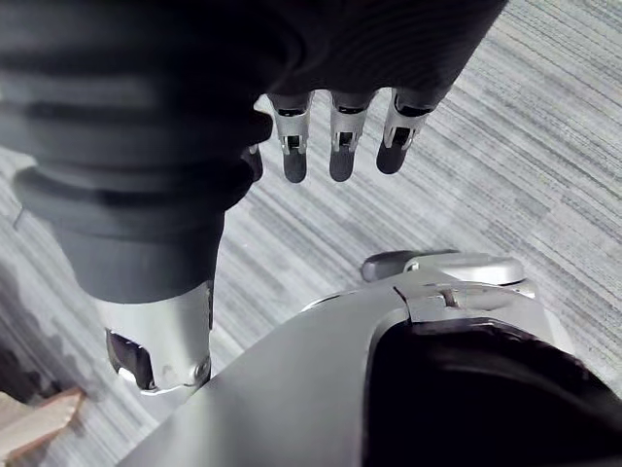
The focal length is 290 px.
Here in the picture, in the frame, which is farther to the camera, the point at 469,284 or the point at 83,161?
the point at 469,284

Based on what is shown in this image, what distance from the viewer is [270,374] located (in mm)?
99

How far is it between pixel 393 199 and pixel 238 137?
0.535 metres

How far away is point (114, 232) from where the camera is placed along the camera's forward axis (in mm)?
58

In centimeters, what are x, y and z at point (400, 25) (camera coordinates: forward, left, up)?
(6.5, -2.1, 4.8)

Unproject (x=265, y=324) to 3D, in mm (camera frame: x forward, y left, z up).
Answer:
(614, 81, -167)

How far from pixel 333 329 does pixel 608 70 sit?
699mm

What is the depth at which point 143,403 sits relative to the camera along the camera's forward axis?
0.694 meters

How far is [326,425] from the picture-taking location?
0.254 ft

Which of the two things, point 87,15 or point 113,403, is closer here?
point 87,15

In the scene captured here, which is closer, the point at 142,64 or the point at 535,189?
the point at 142,64

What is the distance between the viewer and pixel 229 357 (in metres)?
0.636

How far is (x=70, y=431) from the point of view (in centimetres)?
73.8

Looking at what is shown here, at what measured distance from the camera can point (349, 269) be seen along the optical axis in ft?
1.888

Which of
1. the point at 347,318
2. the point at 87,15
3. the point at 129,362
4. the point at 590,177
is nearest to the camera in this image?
the point at 87,15

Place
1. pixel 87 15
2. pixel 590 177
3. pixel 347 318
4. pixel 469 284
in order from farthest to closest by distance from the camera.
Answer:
pixel 590 177
pixel 469 284
pixel 347 318
pixel 87 15

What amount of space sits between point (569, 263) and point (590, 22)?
1.369 feet

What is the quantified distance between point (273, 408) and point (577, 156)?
65.2 centimetres

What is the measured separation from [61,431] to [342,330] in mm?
1001

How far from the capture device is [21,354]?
0.771 meters

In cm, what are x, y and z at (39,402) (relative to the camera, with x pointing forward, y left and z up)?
(75.9, 70.0, -41.6)

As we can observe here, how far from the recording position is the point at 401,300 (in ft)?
0.513
